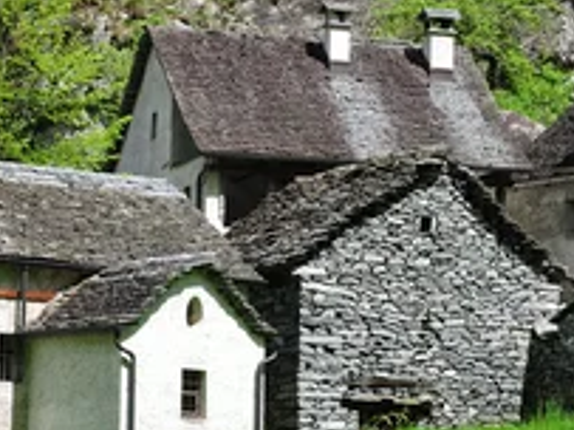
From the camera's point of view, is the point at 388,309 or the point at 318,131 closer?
the point at 388,309

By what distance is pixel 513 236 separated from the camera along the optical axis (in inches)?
1643

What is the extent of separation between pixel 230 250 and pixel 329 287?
1.90 metres

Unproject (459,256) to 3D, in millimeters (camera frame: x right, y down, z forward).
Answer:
(2965, 705, 41196)

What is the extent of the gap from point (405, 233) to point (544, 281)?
122 inches

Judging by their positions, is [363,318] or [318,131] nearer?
[363,318]

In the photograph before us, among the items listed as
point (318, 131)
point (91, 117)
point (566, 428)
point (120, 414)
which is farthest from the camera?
point (91, 117)

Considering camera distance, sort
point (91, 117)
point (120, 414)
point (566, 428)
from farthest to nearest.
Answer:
1. point (91, 117)
2. point (120, 414)
3. point (566, 428)

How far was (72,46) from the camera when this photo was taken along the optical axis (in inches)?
2425

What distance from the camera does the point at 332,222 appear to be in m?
40.1

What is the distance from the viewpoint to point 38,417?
38.1 metres

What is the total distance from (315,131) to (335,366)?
9800 millimetres

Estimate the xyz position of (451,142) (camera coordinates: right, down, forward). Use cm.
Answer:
(340, -149, 4961)

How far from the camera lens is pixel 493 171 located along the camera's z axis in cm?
4938

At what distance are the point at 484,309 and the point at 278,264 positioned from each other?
13.4ft

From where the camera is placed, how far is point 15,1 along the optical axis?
193ft

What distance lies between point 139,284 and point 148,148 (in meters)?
14.7

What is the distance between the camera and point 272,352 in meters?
38.7

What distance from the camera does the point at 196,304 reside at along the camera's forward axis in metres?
37.2

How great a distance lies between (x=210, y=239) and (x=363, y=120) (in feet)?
28.8

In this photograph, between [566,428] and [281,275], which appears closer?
[566,428]

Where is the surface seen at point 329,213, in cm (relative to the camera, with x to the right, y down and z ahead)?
(72, -2, 4072)

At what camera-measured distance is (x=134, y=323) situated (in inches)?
1422
